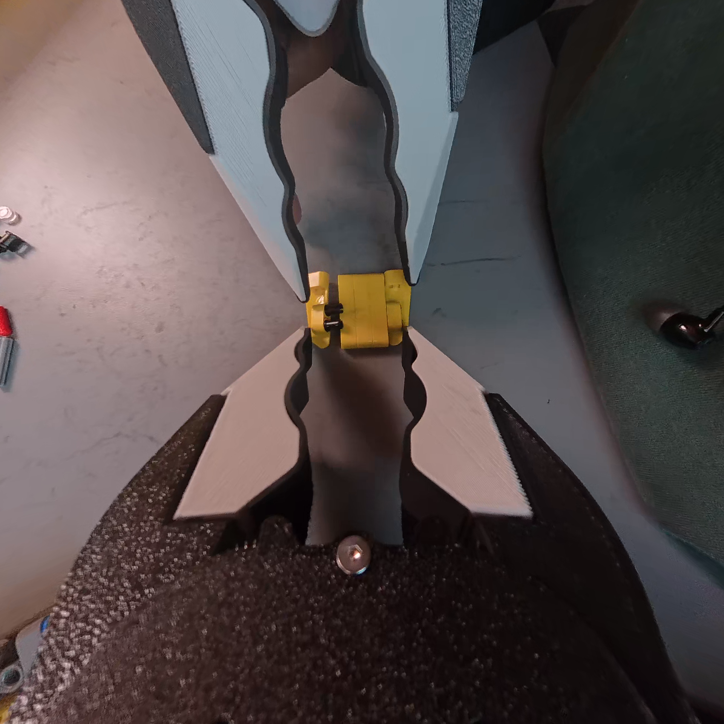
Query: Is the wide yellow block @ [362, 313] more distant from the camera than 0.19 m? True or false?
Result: False.
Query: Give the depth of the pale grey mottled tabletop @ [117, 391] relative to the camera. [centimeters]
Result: I'd say 14.9 cm.
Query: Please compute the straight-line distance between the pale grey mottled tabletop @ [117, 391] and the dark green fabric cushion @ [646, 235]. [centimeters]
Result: Around 25.5 cm, point to point.
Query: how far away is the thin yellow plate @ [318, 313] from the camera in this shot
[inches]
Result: It's roughly 5.8 in from the lens.
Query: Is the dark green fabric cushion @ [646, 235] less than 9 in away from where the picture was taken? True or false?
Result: True.
